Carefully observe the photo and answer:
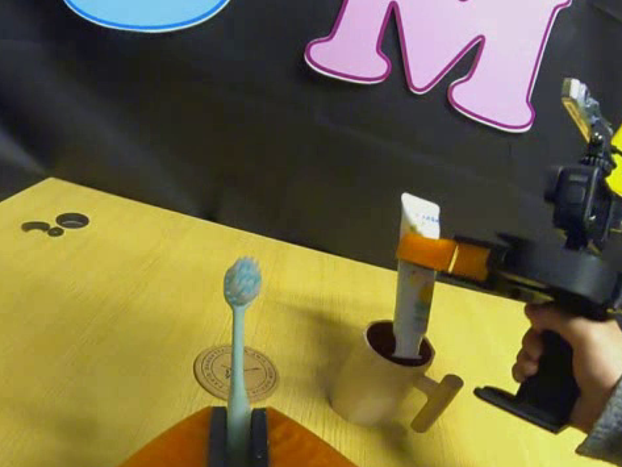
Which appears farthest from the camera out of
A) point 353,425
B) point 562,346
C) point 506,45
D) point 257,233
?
point 257,233

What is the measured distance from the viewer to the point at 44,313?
0.390 m

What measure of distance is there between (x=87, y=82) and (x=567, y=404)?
73.6cm

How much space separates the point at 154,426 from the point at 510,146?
63.1 centimetres

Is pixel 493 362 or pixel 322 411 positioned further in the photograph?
pixel 493 362

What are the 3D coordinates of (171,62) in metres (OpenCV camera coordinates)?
(-0.193, -0.283, 0.538)

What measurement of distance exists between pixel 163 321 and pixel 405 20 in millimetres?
542

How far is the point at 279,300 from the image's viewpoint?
57.1 centimetres

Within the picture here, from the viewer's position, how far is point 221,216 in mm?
697

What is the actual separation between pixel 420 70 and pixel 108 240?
1.740 ft

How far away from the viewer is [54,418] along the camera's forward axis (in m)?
0.280

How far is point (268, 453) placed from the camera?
0.108 m

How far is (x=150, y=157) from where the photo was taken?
0.641 metres

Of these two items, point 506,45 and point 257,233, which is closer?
point 506,45

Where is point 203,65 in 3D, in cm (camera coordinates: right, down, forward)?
(-14.6, -27.4, 54.1)

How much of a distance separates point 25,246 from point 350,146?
0.497 metres

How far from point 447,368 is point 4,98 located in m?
0.851

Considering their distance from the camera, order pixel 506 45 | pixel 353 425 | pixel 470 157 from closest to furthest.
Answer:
1. pixel 353 425
2. pixel 506 45
3. pixel 470 157

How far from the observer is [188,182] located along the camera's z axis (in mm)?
665

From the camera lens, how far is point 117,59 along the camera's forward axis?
20.95 inches

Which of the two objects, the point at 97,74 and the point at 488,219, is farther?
the point at 488,219

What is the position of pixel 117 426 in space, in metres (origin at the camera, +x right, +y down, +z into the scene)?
(-0.161, 0.194, 0.303)

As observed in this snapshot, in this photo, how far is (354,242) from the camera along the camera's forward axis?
28.01 inches
